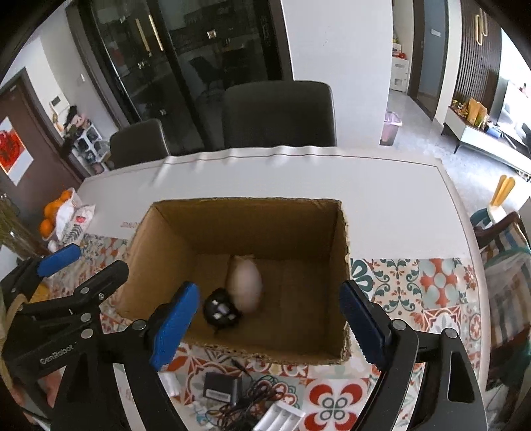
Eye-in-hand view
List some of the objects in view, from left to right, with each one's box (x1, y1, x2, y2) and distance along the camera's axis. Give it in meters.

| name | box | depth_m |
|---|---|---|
| black chair | [110, 119, 170, 168] | 0.591 |
| brown cardboard box | [116, 198, 350, 365] | 0.276 |
| black chair | [189, 56, 222, 92] | 1.052 |
| black power adapter | [203, 372, 242, 405] | 0.207 |
| black chair | [223, 81, 337, 148] | 0.583 |
| beige oval object | [227, 257, 262, 314] | 0.271 |
| pink trash bin | [380, 111, 403, 146] | 1.305 |
| white plastic bag | [384, 111, 403, 127] | 1.334 |

